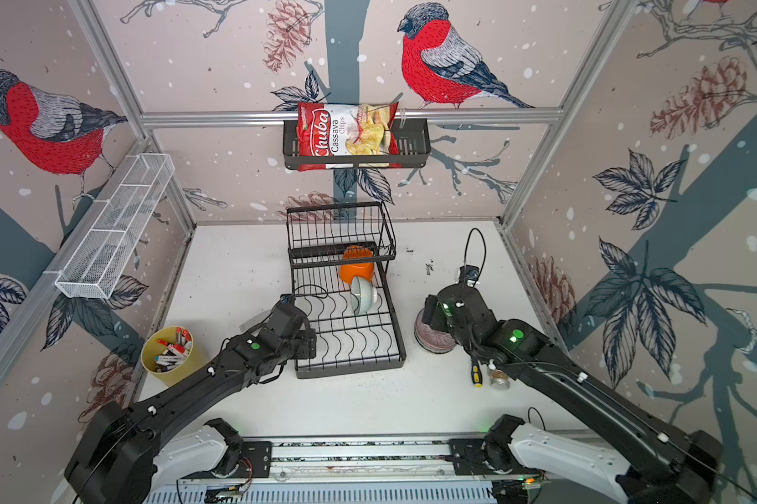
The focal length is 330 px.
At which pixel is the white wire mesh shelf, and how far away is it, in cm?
(133, 195), 87.4 cm
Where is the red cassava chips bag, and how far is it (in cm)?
(322, 129), 88.7 cm
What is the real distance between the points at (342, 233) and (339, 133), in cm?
27.1
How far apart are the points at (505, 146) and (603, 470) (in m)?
0.88
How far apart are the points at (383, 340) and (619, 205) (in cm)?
65.1
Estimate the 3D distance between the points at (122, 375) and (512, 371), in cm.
92.7
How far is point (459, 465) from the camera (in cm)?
73.4
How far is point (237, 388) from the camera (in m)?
0.55
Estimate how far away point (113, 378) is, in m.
0.85
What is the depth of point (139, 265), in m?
0.97
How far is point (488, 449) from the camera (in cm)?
67.0
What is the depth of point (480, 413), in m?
0.81
